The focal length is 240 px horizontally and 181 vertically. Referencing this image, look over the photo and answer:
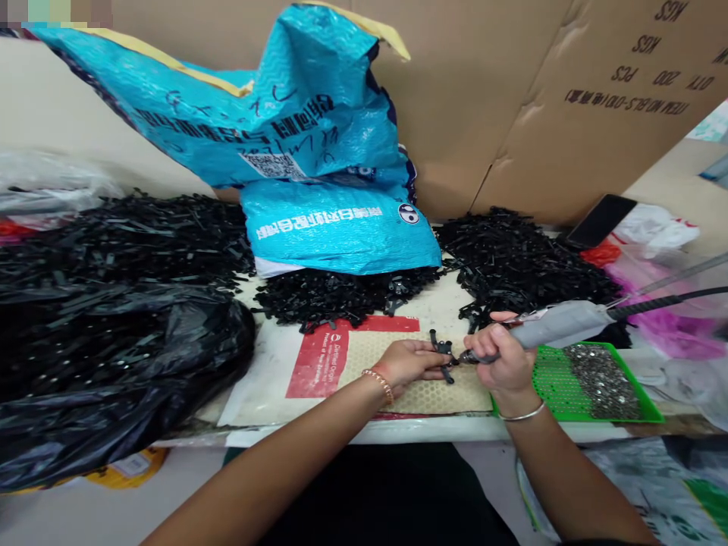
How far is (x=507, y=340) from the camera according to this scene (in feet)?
0.786

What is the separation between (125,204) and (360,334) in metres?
0.550

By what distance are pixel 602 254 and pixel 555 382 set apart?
43.5 centimetres

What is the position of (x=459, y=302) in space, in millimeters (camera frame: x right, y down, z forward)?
(205, 84, 481)

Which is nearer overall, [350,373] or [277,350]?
[350,373]

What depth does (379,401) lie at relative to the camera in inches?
11.26

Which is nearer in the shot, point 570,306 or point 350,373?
point 570,306

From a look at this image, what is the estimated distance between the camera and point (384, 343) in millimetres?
405

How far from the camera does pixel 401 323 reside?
454mm

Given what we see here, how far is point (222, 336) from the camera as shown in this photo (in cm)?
32.8

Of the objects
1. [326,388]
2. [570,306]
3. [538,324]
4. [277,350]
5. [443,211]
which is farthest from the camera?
[443,211]

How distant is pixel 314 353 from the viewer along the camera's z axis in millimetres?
418

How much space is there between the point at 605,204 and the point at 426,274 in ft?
2.665

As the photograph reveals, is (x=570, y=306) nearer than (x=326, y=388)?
Yes

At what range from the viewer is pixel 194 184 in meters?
0.640

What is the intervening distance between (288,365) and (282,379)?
0.025m

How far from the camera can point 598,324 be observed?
7.20 inches

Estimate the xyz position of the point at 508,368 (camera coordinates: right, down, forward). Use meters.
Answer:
(0.160, 0.141, 0.244)

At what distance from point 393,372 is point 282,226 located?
13.47 inches

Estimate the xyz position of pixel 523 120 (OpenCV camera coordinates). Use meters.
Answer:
(0.289, -0.369, 0.385)

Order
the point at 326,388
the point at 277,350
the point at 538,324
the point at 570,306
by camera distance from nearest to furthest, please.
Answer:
the point at 570,306 → the point at 538,324 → the point at 326,388 → the point at 277,350

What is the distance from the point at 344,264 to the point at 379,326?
0.170 meters

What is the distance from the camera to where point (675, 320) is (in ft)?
1.143
